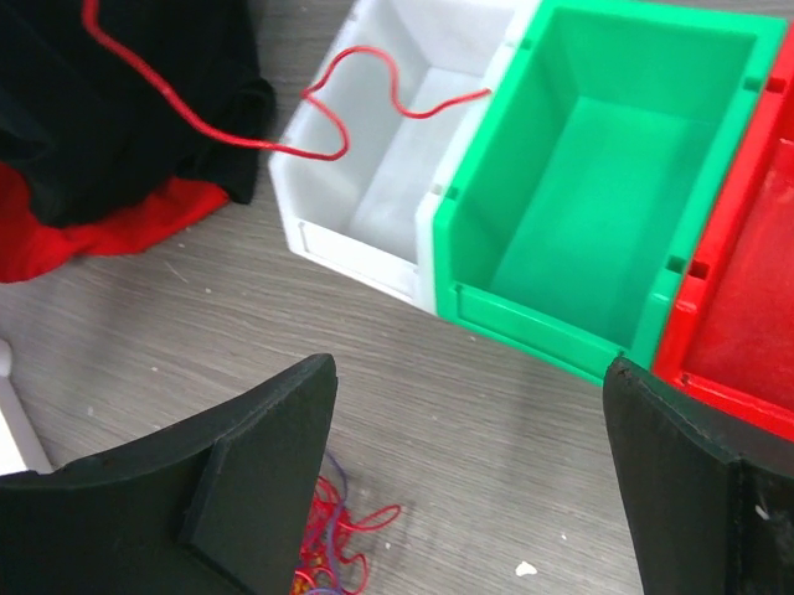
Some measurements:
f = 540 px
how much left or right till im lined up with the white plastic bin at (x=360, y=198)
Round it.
left: 8 cm
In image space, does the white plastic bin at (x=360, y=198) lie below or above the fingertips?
above
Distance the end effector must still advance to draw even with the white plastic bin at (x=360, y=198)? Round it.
around 22 cm
